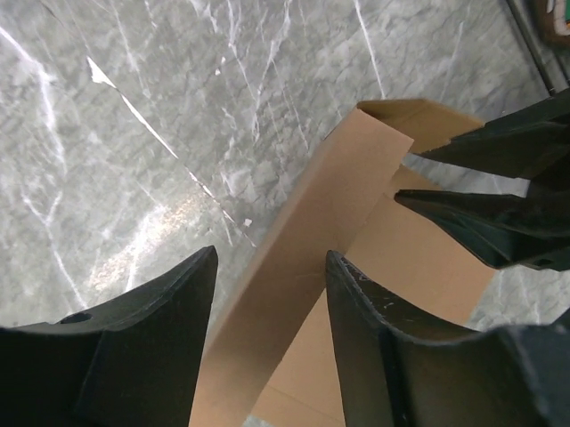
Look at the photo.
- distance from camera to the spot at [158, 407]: 0.083 meters
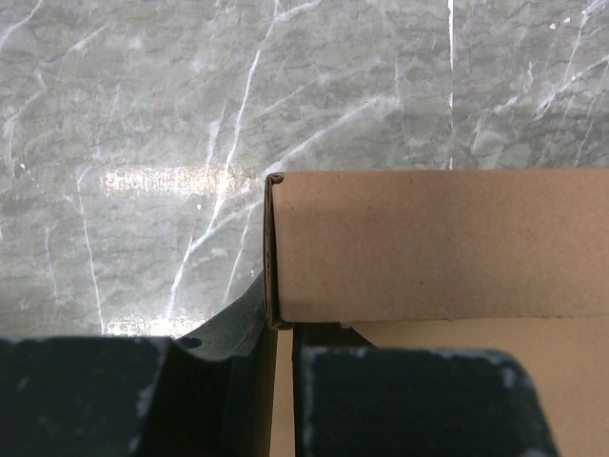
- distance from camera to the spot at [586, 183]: 0.089 meters
